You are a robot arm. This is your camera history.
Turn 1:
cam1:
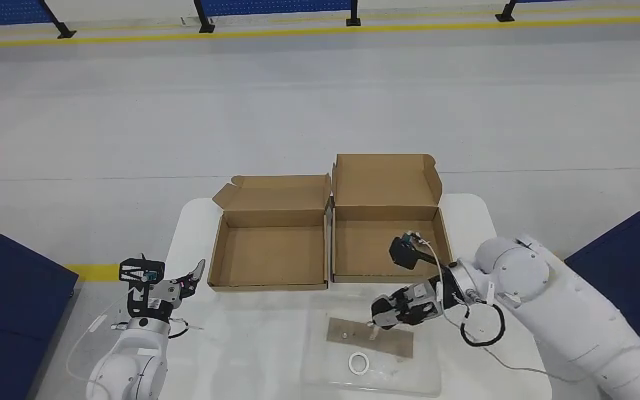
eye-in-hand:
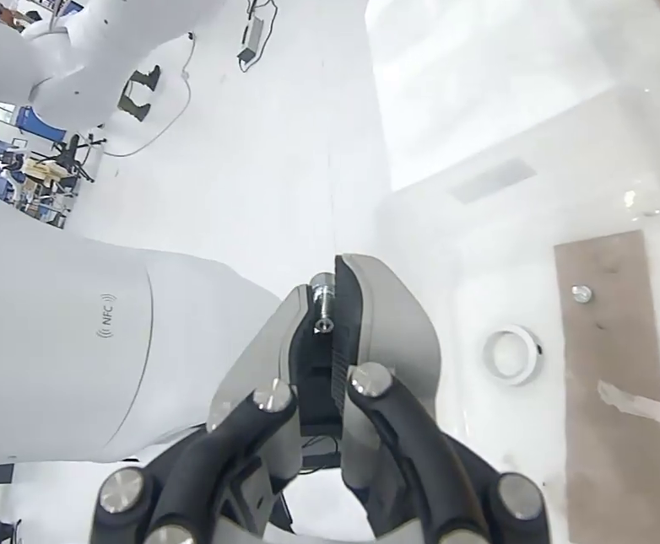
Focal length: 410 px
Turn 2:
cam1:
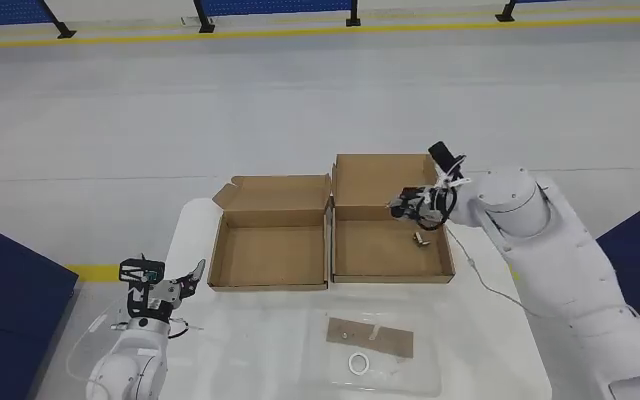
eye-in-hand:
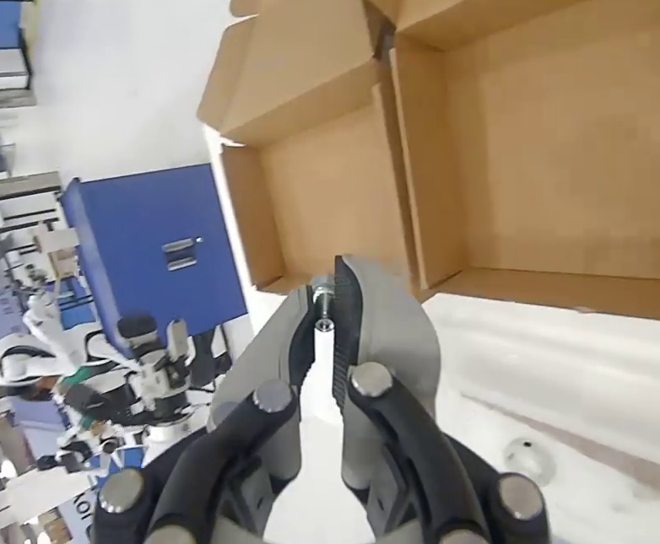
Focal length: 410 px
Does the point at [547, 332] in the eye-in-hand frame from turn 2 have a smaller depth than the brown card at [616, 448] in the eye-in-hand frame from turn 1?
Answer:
no
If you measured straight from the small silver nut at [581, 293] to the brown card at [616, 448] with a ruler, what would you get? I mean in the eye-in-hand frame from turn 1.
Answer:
10.8 cm
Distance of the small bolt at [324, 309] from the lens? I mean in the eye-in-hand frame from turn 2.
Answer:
12.3 cm
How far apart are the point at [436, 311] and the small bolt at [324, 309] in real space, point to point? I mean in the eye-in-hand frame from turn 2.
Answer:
36.1 cm
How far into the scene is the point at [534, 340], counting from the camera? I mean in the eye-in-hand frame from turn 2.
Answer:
38.3 cm
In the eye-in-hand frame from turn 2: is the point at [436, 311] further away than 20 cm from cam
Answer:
yes
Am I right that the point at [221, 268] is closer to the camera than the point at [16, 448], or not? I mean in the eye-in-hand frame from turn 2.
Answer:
yes
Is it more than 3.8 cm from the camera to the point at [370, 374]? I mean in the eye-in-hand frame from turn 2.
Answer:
yes
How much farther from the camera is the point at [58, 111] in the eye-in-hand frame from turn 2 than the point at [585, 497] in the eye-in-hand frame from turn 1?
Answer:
462.1 cm
